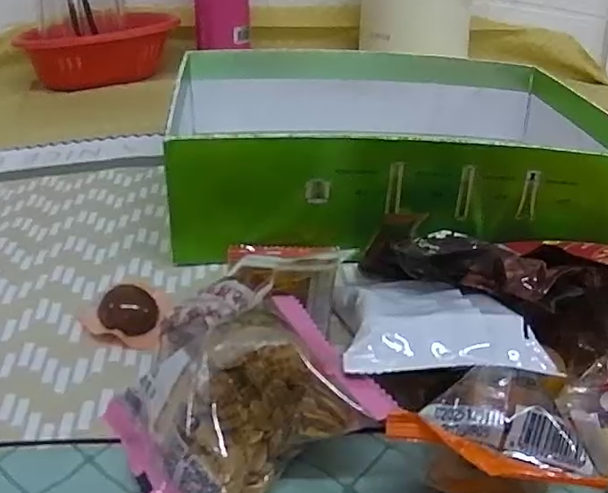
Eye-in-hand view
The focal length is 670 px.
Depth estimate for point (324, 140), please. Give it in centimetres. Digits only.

30.7

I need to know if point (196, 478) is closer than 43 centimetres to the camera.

Yes

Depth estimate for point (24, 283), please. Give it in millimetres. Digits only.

316

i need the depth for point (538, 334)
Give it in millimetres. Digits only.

260

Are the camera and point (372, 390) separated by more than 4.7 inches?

Yes

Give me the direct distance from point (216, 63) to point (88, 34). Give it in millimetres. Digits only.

271

